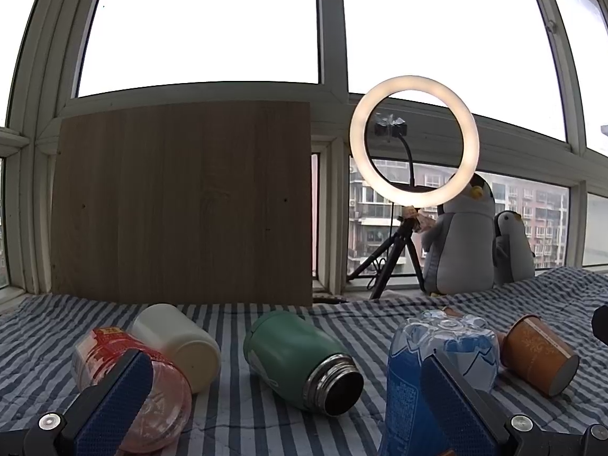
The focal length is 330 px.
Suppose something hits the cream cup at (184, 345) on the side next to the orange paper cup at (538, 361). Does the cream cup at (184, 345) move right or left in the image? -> Left
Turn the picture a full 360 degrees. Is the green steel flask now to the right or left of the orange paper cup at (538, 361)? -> Left
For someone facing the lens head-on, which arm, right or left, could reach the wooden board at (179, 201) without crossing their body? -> Right
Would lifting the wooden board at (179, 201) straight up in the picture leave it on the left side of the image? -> Yes
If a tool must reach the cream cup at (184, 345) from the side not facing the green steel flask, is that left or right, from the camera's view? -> Left
